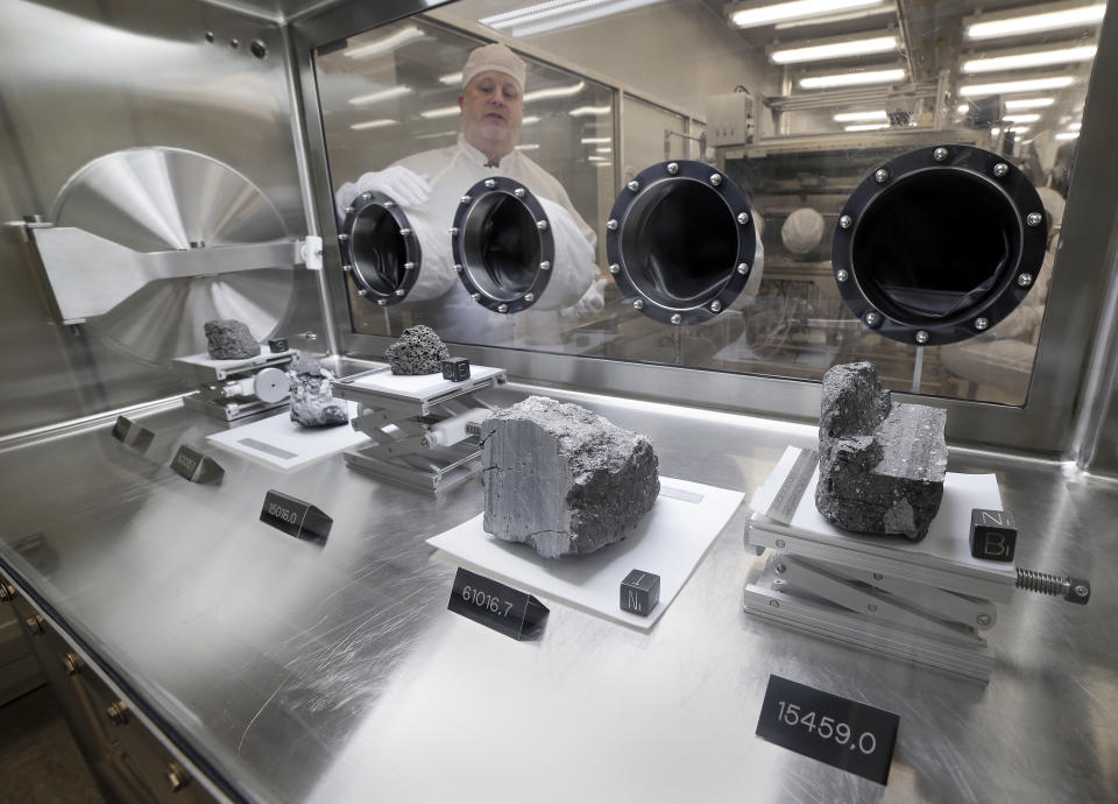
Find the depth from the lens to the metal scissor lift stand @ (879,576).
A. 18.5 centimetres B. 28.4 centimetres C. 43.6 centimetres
C
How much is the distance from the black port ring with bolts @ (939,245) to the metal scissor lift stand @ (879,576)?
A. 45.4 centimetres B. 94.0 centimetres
A
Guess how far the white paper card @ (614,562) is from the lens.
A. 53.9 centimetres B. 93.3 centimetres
A
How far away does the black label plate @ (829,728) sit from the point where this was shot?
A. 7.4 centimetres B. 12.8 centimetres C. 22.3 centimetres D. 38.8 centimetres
D
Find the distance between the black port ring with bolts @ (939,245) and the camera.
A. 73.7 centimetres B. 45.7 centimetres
A
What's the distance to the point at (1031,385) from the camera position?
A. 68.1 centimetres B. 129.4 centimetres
A
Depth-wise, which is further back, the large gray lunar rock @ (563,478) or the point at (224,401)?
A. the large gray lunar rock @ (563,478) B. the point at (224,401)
B
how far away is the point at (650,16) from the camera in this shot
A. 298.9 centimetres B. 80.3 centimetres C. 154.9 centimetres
B
